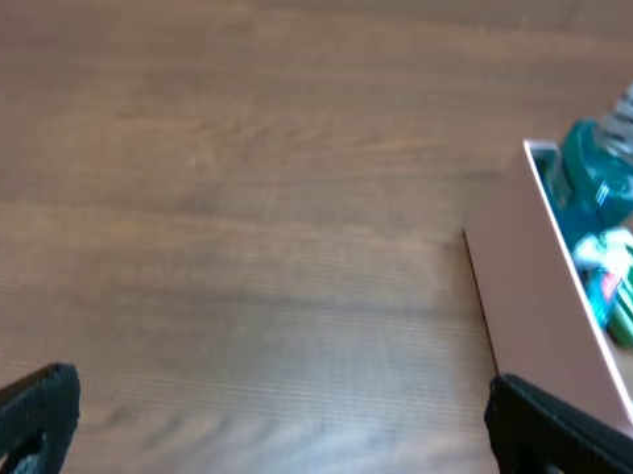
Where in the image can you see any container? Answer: <530, 303>
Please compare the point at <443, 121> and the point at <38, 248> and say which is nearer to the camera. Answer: the point at <38, 248>
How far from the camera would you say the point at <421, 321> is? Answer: 32.5 centimeters
